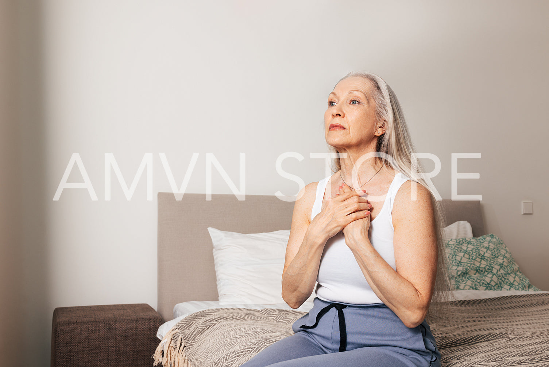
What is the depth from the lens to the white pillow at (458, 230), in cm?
301.6
